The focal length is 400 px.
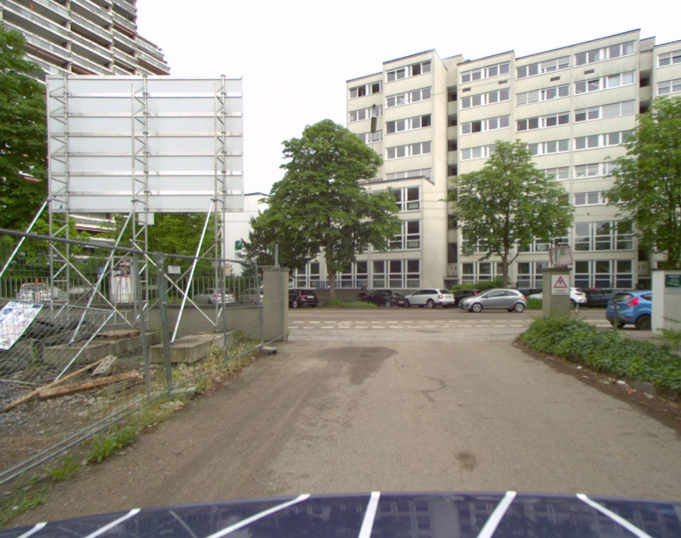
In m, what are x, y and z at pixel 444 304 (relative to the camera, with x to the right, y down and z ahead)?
(7.74, 2.64, 28.65)

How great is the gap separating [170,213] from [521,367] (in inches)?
358

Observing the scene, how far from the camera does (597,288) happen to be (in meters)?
35.7

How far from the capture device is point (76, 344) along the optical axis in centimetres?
880

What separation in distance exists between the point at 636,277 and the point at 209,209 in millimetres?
39657

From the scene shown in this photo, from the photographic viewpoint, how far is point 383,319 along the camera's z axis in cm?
1943

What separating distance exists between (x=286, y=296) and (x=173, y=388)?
5094 mm

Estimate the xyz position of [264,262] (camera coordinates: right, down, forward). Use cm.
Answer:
(-613, -47, 3439)

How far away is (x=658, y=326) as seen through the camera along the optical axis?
987 centimetres

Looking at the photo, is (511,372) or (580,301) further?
(580,301)

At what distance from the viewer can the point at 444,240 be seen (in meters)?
42.9

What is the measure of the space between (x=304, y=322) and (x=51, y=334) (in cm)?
1143

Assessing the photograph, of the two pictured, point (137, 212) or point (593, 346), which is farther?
point (137, 212)

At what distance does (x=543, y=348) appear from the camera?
8013 mm

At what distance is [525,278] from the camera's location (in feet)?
132

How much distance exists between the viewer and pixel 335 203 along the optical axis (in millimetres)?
28549

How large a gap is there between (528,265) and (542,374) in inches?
1666

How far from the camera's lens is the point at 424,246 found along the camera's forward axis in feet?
122

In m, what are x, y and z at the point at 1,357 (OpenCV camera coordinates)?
(-6.65, 1.78, 8.53)

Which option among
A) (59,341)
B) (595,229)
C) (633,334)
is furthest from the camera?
(595,229)

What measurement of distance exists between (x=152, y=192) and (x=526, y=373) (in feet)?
32.0

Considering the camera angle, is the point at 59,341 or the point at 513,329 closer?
the point at 59,341

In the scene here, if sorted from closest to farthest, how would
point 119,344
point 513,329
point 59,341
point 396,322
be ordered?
point 59,341 < point 119,344 < point 513,329 < point 396,322
